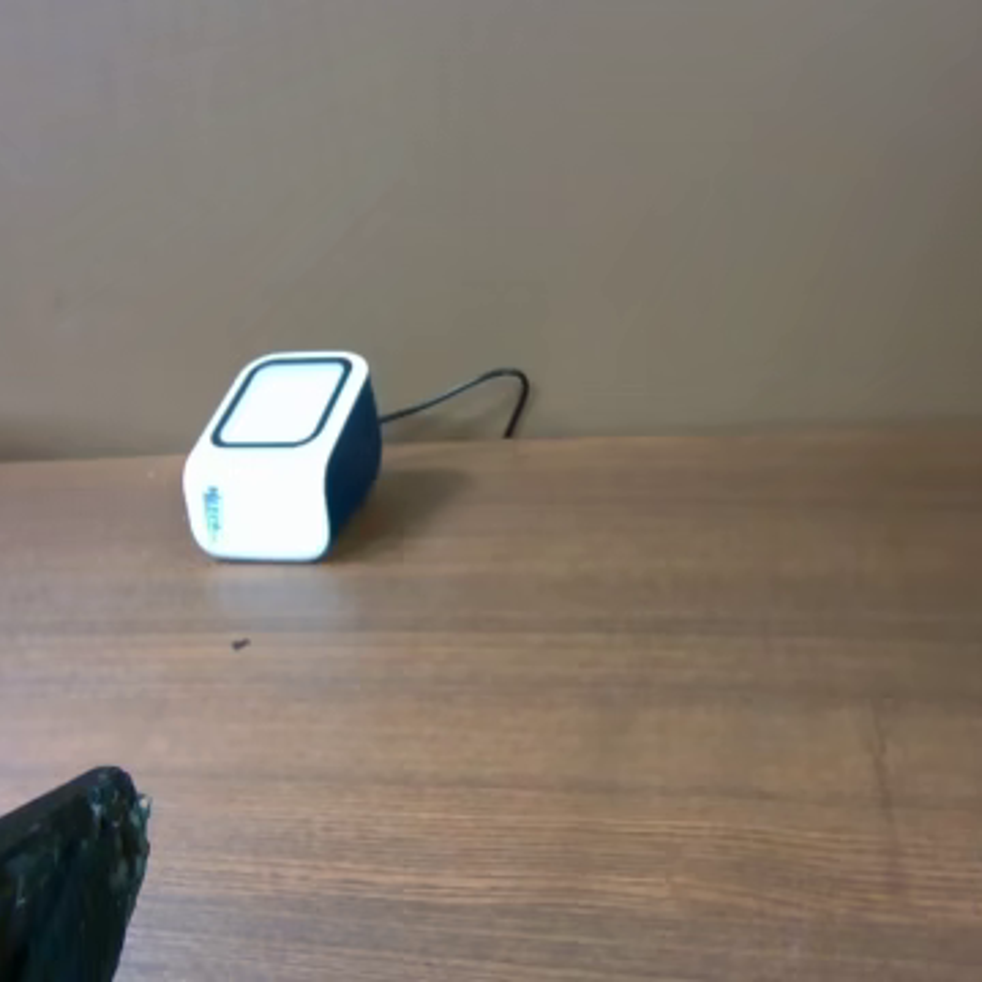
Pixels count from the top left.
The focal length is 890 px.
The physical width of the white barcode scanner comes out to 11.0 cm.
